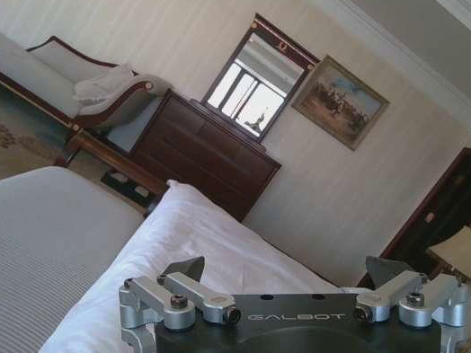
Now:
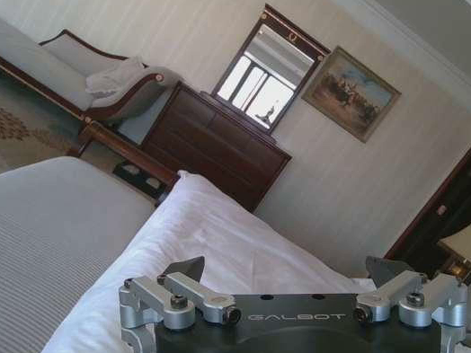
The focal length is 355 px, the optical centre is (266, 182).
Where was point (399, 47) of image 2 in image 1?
[387, 57]
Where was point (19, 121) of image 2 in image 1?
[4, 129]
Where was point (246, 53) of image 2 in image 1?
[237, 60]
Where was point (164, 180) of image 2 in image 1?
[152, 190]
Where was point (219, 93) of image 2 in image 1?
[209, 101]
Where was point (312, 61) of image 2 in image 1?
[302, 70]
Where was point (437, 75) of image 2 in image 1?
[424, 85]
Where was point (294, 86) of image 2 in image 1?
[284, 94]
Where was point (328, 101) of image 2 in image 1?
[318, 109]
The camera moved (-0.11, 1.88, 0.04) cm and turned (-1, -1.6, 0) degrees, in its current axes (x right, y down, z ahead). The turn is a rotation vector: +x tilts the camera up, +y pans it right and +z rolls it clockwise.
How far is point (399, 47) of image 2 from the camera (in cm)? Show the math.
Same point in image 1: (387, 57)
Lens distortion: small
Corrected for the turn = (387, 57) rotated by (1, 1.6, 0) degrees = (399, 49)
Disparity in y = 49 - 47 = 2 px, too small to triangulate
Estimated depth ≈ 344.1 cm
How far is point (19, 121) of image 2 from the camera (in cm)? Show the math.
Same point in image 1: (4, 129)
Lens distortion: small
Corrected for the turn = (4, 129) rotated by (1, 1.6, 0) degrees = (18, 124)
Disparity in y = 124 - 121 = 3 px, too small to triangulate
Estimated depth ≈ 249.2 cm
